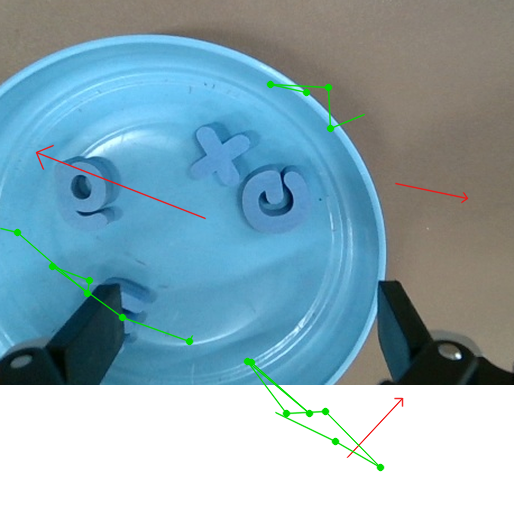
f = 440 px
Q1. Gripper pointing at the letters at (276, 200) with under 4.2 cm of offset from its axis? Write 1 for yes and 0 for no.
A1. 1

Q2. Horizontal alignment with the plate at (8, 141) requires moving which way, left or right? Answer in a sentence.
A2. The plate at (8, 141) is positioned to the gripper's left.

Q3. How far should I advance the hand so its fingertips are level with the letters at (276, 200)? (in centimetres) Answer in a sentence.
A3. Moving straight along its axis, the tool tip reaches the level of the letters at (276, 200) after 4.0 cm.

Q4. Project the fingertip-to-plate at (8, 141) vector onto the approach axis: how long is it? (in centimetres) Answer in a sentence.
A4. In the gripper's forward direction, the gap from the tips to the plate at (8, 141) measures 3.4 cm.

